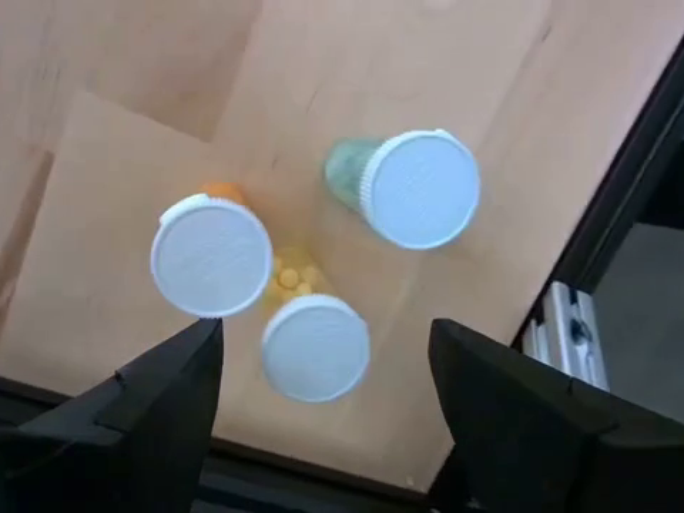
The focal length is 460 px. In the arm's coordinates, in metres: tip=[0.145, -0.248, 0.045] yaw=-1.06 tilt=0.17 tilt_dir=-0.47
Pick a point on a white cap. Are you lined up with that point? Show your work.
White cap: at (317, 335)
Spot straight below the gripper: (325, 320)
Offset right in the picture: about -0.002 m
Offset up in the picture: about -0.004 m
Picture right, in the arm's axes = (cos(yaw), sin(yaw)) = (cos(-1.06), sin(-1.06)) = (0.489, -0.872)
Picture up, in the arm's axes = (-sin(yaw), cos(yaw)) = (0.872, 0.489)
Move = offset right * picture right + offset up * picture up = -0.002 * (0.489, -0.872) + (-0.004) * (0.872, 0.489) = (-0.004, 0.000) m
Target = tip + move = (0.145, -0.248) + (-0.004, 0.000) = (0.141, -0.248) m
Length of the move = sqrt((-0.004)^2 + 0.000^2) = 0.004 m
Lined up (within 0.02 m)? 0.004 < 0.02, so yes
